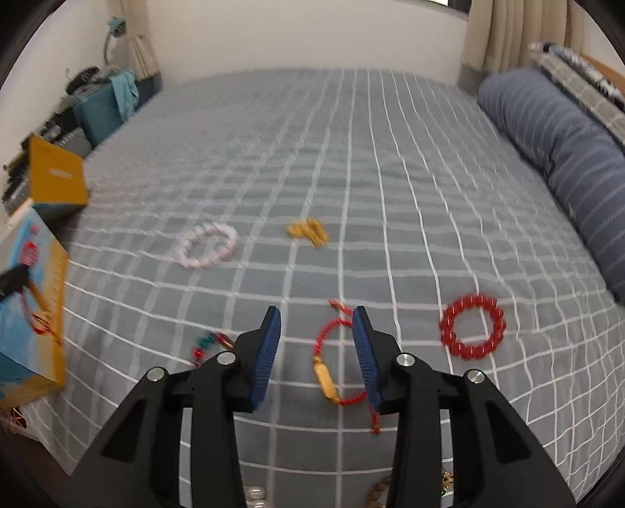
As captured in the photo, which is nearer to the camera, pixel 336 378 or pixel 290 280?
pixel 336 378

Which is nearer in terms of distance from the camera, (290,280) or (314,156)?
(290,280)

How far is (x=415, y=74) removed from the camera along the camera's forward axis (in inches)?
29.50

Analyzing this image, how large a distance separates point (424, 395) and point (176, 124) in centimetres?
84.0

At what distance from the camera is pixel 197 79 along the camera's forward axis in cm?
80.6

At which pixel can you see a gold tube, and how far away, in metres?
(324, 380), 0.168 metres

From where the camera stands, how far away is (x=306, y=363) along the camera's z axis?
180 mm

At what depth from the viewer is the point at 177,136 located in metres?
0.517

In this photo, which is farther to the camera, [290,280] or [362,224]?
[362,224]

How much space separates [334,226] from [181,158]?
383mm

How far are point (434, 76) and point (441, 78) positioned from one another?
0.035 m

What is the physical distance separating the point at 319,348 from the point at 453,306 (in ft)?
0.445

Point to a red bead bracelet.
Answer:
(472, 327)

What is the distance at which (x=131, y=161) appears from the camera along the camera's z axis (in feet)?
1.473

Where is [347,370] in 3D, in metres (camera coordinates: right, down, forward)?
(0.023, 0.092, 0.176)

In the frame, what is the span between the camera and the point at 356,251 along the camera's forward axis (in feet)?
0.839

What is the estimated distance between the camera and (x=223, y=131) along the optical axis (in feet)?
1.664

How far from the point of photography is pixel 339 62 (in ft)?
2.527

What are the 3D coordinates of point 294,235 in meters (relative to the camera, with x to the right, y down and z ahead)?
(-0.027, -0.022, 0.269)
